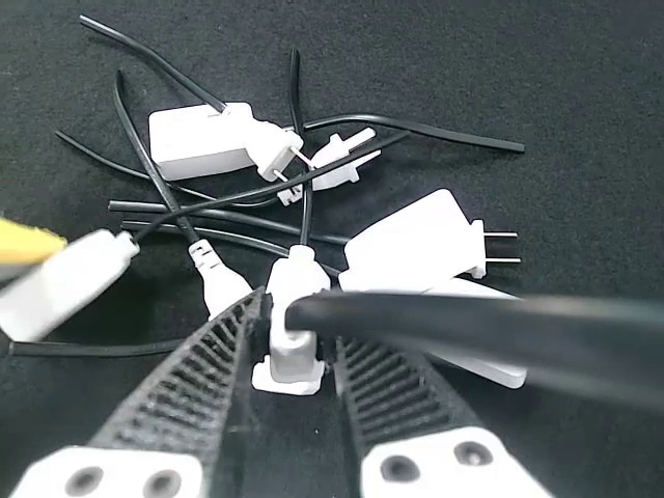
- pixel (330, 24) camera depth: 27 centimeters
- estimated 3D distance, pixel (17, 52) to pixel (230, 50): 13 centimeters
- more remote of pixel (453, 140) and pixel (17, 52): pixel (17, 52)
